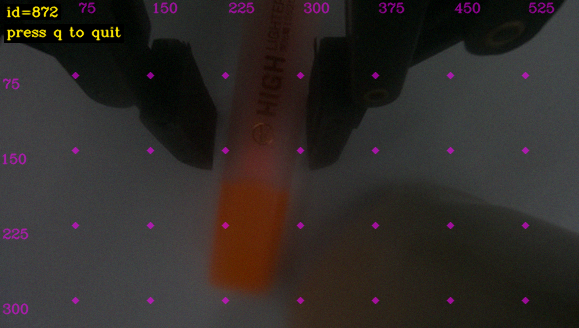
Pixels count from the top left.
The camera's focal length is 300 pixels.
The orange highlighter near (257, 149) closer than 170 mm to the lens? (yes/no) Yes.
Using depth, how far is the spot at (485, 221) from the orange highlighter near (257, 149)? 65 mm.
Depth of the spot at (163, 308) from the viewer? 120 mm.
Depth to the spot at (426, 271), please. 61 mm.
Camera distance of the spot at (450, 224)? 68 mm.
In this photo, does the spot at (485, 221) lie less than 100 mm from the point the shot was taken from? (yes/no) Yes.
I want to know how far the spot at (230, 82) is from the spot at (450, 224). 84 mm.
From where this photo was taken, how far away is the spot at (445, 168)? 110 mm.
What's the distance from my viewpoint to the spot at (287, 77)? 94 mm.
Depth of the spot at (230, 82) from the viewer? 108 mm.
